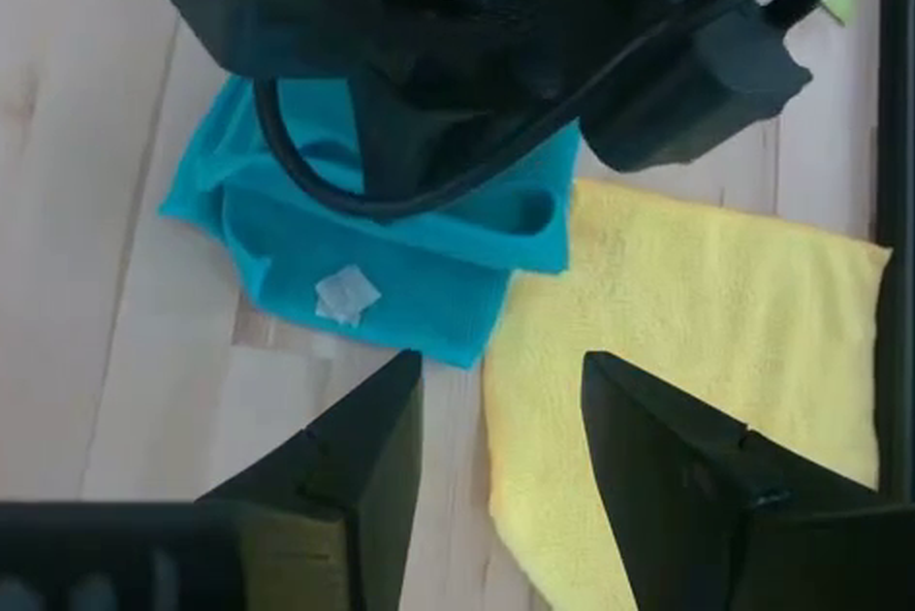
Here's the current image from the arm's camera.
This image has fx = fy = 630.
Let me know the depth of the small white tag at x=349, y=291. A rough figure will do. Answer in a sentence.
Along the camera's viewing axis, the small white tag at x=349, y=291 is 27 cm out.
Check the distance from my fingertips to the yellow towel at x=720, y=293. A rough figure will do. Answer in a sentence.
Measured from the fingertips, the yellow towel at x=720, y=293 is 30 cm away.
How far does the hand need to go straight ahead to be even with the teal towel at x=417, y=274? A rough figure will do. Answer in a sentence.
Counting only the direction the gripper points, the teal towel at x=417, y=274 is ahead of the jaw tips by 17 cm.
How far is the teal towel at x=417, y=274 displaced sideways from the gripper fingers? A rough figure will do. Answer in a sentence.
In the left-right direction, the teal towel at x=417, y=274 is displaced from the claw by 2 cm to the left.
